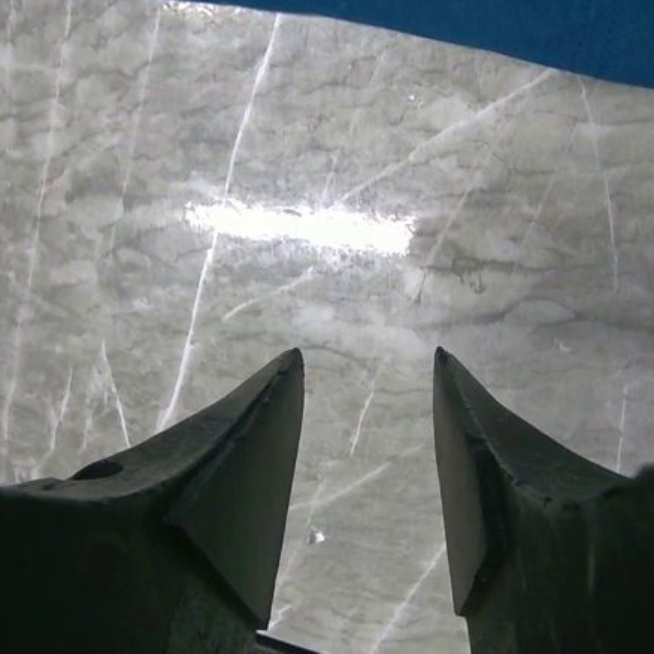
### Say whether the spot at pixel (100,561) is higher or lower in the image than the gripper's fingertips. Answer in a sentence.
In the image, the spot at pixel (100,561) appears lower than the gripper's fingertips.

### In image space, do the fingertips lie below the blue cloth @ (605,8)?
Yes.

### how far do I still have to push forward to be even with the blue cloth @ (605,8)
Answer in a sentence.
That'd be 71 millimetres.

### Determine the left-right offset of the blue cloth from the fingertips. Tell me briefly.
Probably 61 millimetres right.

